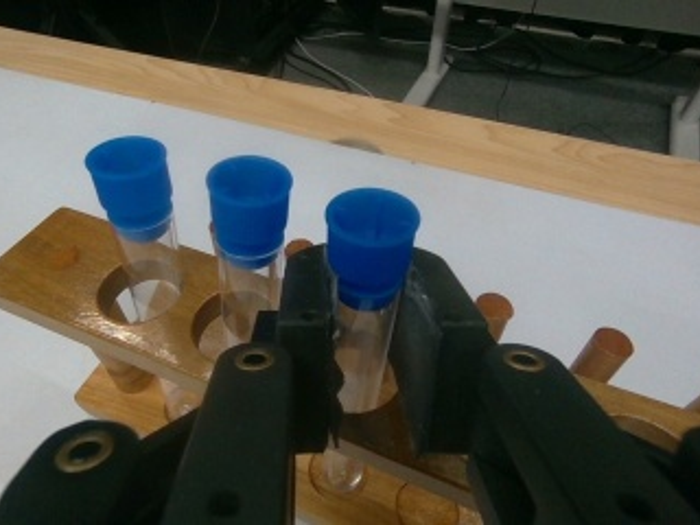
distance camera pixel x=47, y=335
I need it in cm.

The depth is 20.9cm.

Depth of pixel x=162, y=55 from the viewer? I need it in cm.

Maybe 144.4cm.

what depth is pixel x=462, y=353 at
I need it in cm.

Pixel x=462, y=353 sits about 7.5cm away.

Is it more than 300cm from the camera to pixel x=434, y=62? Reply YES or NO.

NO.

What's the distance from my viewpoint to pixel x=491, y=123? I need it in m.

Somewhere near 0.369m.

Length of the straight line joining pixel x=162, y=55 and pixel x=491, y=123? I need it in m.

Roughly 1.390m in a straight line.

